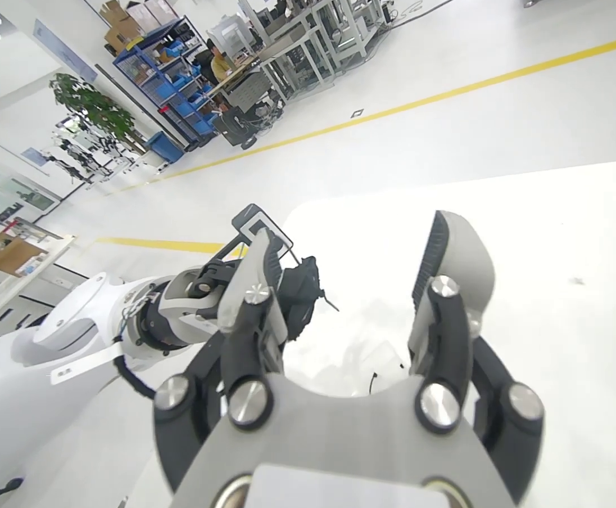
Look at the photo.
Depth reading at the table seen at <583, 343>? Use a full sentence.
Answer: Looking through the camera, the table seen at <583, 343> is about 0.7ft away.
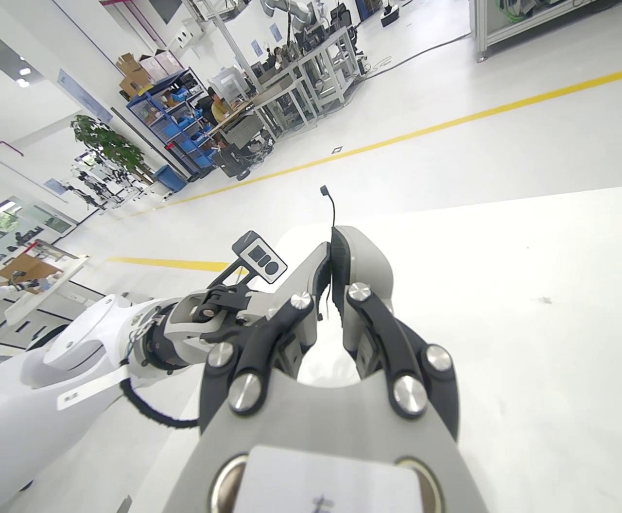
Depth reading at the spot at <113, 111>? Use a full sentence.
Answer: Looking through the camera, the spot at <113, 111> is about 13.1ft away.
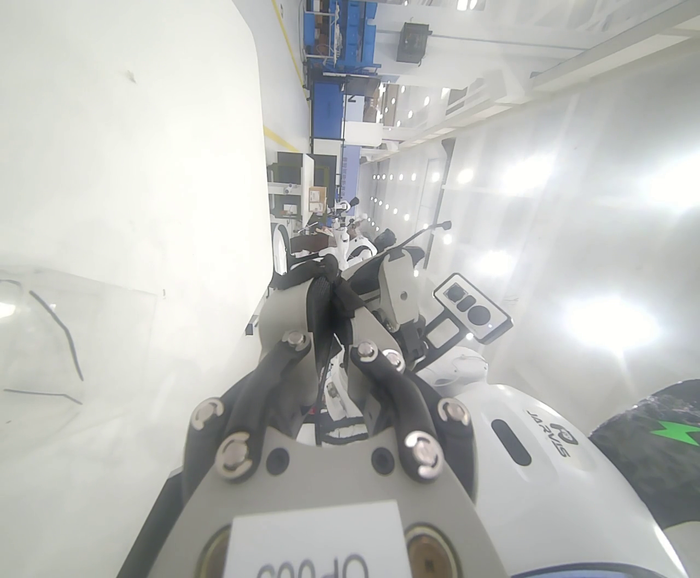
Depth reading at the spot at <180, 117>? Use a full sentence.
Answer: Looking through the camera, the spot at <180, 117> is about 1.0ft away.
